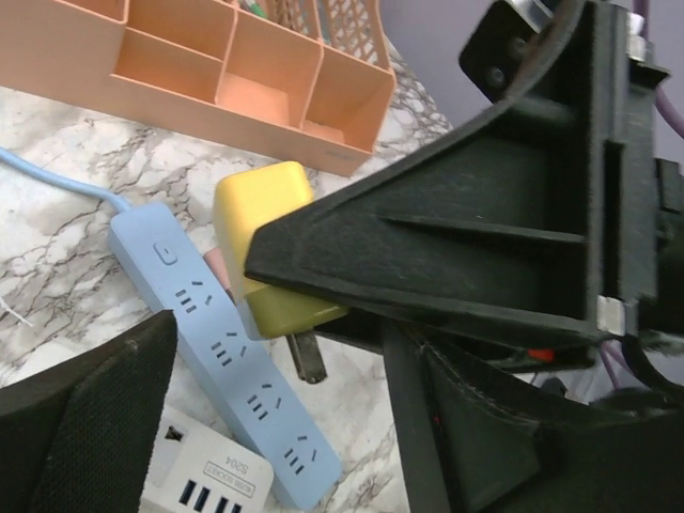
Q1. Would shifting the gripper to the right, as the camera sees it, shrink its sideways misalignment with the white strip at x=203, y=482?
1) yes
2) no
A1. 2)

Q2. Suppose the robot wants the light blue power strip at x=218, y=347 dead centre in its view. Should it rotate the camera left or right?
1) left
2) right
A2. 1)

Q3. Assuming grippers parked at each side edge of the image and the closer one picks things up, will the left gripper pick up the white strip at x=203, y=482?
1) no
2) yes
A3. 2)

